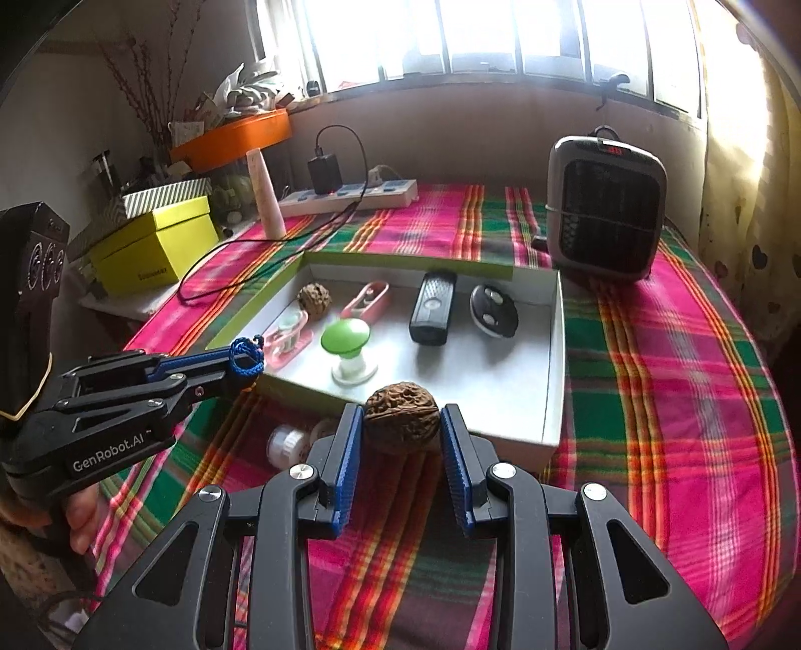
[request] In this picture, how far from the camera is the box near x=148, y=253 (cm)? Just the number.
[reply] 37
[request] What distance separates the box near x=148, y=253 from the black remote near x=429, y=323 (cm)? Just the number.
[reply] 48
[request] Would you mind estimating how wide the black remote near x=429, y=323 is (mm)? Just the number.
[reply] 26
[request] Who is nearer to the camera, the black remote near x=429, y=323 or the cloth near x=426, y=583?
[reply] cloth
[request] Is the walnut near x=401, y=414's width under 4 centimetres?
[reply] yes
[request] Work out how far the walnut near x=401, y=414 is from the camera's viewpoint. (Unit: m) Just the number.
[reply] 0.11
